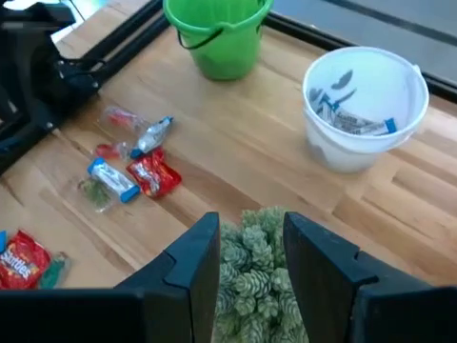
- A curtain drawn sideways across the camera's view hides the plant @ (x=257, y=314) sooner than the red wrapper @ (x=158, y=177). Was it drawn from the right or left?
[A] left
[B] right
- B
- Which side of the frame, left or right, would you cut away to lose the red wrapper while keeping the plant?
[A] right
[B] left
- B
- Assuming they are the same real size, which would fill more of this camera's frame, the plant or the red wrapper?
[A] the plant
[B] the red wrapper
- A
